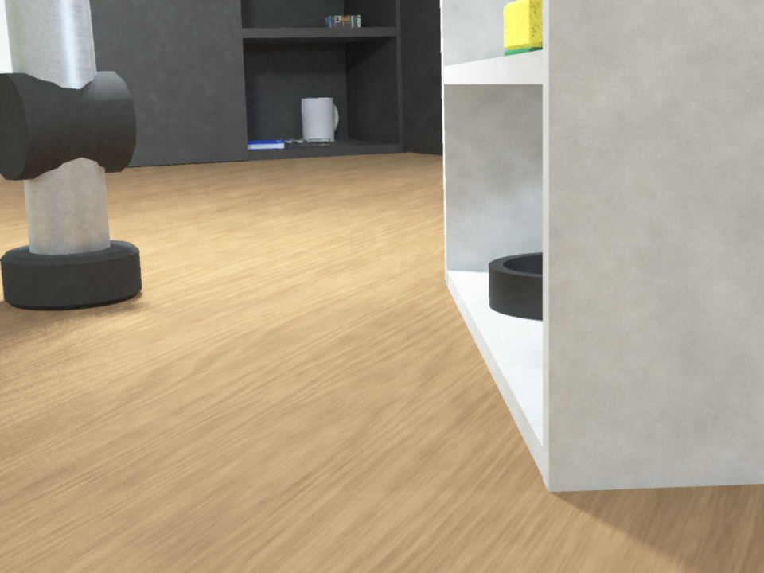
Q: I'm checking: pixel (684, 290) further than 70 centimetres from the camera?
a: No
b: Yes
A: a
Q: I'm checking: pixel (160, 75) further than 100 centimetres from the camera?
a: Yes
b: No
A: a
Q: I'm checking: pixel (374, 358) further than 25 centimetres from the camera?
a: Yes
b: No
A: a
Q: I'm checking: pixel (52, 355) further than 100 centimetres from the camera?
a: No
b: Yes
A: a
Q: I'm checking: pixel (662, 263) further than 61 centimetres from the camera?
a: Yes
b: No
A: b
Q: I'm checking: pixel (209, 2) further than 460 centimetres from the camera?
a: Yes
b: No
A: b
